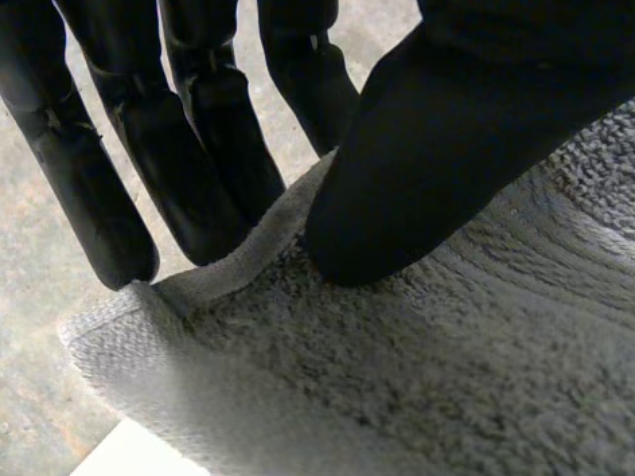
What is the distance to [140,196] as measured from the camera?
53.2 cm

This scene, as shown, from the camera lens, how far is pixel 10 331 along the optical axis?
496mm

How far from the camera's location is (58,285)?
508mm

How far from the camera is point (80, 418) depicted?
20.61 inches

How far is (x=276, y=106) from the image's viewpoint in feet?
1.866

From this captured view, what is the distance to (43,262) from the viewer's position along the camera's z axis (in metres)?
0.502

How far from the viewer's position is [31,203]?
0.495m

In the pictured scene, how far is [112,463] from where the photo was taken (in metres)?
0.465

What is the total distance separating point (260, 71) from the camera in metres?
0.561
